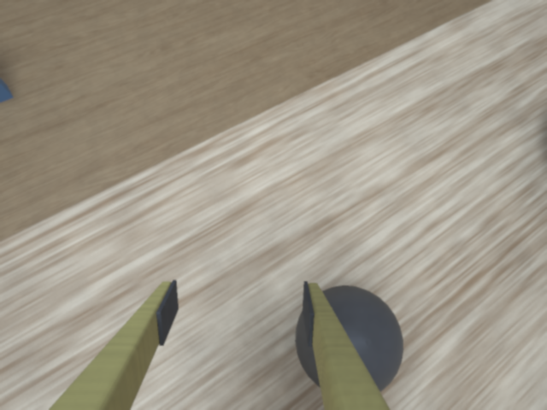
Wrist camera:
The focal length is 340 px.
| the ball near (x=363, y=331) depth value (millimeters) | 188 |
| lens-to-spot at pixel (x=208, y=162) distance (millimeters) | 280 |
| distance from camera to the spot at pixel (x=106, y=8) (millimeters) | 1439 |
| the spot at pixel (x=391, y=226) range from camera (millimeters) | 284 |
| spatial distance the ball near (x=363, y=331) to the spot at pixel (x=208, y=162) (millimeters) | 172 |
